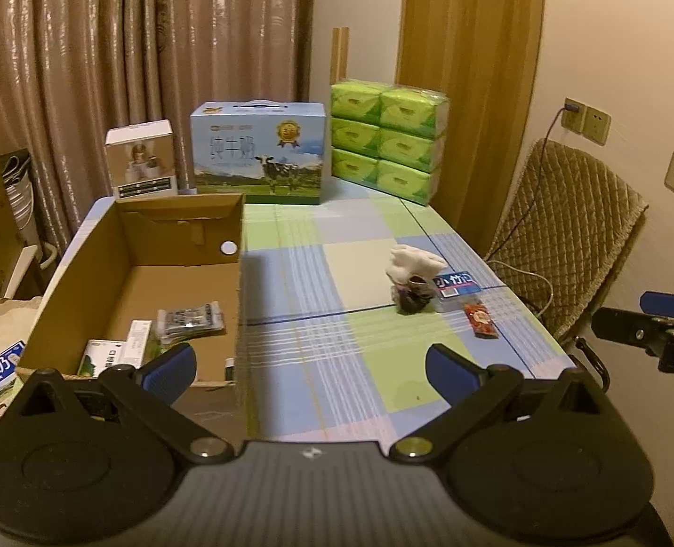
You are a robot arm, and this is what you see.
Is the blue milk carton case @ [258, 151] nearer to the camera than the padded chair @ [566, 231], or the other way round? Answer in a sentence.

The padded chair @ [566, 231] and the blue milk carton case @ [258, 151] differ in depth, and the closer of them is the blue milk carton case.

Find the real distance, not the image one, between the padded chair @ [566, 231] and the white crumpled bag @ [416, 261]. Answer in a sentence.

As the crow flies, the padded chair @ [566, 231] to the white crumpled bag @ [416, 261] is 0.624 m.

Would you say the surface at [501, 165] sits under 2 m away from the camera?

yes

Quick check: how far is the small red snack packet @ [479, 320] from the small white box @ [143, 158]? Answer in a sentence.

The distance of the small red snack packet @ [479, 320] from the small white box @ [143, 158] is about 0.651 m.

If I'm looking through this camera, how far away is the dark packet @ [190, 322]? Answer in a sentence.

From the lens, the dark packet @ [190, 322] is about 0.427 m away.

At what distance from the camera does the small red snack packet @ [479, 320] appear? Answer in a sentence.

The camera is separated from the small red snack packet @ [479, 320] by 0.493 m.

Find the real distance, not the image one, between the blue-labelled packet @ [456, 287] and the surface at [501, 165]. Answer in a sentence.

The distance separating the blue-labelled packet @ [456, 287] and the surface at [501, 165] is roughly 0.732 m.

What's the range from the camera to the surface at [337, 257]? Answer in a sentence.

The depth of the surface at [337, 257] is 0.614 m.

